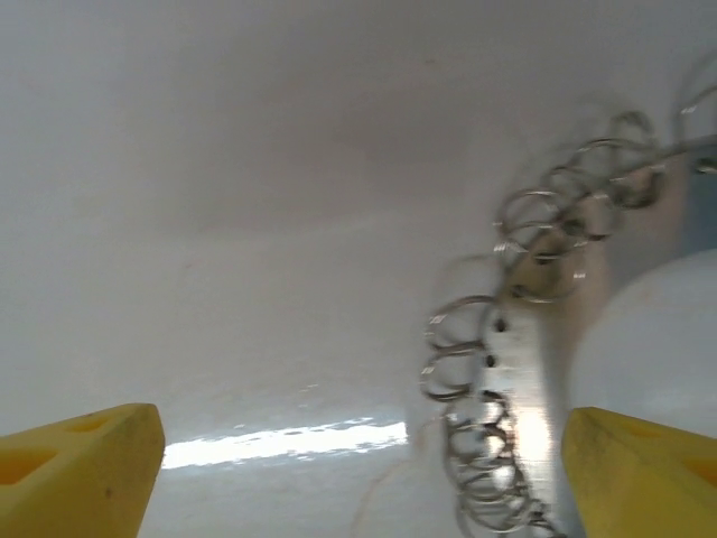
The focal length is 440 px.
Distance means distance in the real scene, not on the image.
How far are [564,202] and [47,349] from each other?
0.175m

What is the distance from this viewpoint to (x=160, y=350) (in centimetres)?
14.8

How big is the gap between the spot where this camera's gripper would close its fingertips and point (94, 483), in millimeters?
50

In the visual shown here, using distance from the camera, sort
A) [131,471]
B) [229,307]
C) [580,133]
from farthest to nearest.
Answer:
[229,307], [580,133], [131,471]

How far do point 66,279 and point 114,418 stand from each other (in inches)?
3.39

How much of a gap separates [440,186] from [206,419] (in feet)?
0.362

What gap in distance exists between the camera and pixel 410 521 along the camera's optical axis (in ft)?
0.494

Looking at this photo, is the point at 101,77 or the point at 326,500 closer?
the point at 101,77

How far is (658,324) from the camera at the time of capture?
0.411 ft

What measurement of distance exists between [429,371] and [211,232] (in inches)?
3.16

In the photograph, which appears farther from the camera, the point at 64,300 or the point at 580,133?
the point at 64,300

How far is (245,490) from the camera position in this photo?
0.513 feet

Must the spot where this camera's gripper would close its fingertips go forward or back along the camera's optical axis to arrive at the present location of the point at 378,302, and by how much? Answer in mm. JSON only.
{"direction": "forward", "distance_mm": 40}

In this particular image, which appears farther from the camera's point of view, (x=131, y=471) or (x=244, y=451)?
(x=244, y=451)

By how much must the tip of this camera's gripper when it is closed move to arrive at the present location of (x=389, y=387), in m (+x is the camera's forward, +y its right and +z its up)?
(0.046, 0.009, -0.004)

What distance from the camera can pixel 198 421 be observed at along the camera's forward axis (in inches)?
5.99

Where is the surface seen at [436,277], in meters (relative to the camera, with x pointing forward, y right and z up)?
(0.130, 0.024, -0.002)

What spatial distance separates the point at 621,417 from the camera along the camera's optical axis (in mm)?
84

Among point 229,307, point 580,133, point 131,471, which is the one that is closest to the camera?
point 131,471

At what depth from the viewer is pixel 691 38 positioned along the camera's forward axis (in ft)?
0.355

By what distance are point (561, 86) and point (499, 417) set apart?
3.85 inches

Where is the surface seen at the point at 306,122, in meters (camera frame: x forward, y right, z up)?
(0.125, -0.014, 0.041)

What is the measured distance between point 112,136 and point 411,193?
9.2 cm

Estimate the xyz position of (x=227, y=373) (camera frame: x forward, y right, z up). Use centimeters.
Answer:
(14.6, -4.3, -3.5)

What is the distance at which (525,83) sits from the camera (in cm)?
11.5

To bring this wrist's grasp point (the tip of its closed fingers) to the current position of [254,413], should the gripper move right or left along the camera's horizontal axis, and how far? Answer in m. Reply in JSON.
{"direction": "left", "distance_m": 0.036}

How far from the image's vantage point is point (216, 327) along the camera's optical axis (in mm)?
143
